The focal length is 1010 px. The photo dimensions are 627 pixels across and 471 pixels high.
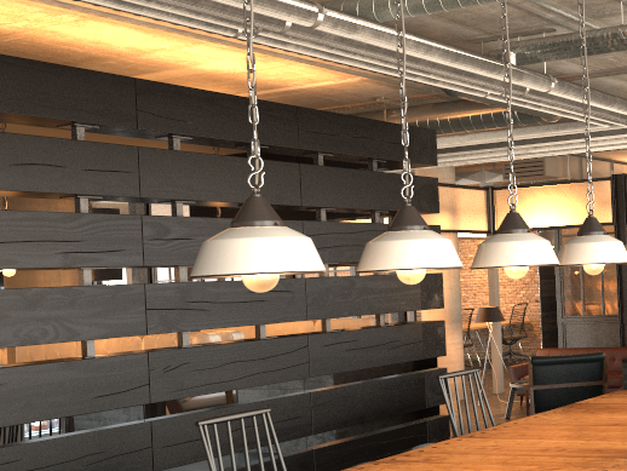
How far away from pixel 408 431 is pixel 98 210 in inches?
164

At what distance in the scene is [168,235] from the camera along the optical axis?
6.55 meters

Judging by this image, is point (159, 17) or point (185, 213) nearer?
point (159, 17)

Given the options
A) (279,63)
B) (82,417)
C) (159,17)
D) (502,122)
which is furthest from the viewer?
(502,122)

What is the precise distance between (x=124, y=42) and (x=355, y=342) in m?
2.42

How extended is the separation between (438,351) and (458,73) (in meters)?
2.95

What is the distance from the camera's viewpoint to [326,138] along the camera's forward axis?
297 inches

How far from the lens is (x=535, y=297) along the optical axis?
60.7ft

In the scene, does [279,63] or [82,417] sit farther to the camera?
[279,63]

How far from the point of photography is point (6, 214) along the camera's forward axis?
5.89m

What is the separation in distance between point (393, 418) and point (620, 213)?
550 cm

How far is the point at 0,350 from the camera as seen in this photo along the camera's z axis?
36.9 feet

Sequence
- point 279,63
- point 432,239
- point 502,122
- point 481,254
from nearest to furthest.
point 432,239, point 481,254, point 279,63, point 502,122

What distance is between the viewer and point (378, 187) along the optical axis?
25.9 feet

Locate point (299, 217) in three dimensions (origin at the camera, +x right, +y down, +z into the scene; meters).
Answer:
(-0.09, -0.15, 9.02)

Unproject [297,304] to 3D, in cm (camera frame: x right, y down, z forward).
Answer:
(-9, 46, 723)

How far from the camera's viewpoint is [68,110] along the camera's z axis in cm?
617

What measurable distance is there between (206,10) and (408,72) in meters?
1.56

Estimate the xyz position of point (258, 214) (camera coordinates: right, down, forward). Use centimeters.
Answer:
(-14, -6, 309)

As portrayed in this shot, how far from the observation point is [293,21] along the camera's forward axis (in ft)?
16.0

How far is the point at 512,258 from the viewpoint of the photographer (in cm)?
395

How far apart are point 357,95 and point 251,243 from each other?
238 inches

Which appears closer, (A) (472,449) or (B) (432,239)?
(B) (432,239)
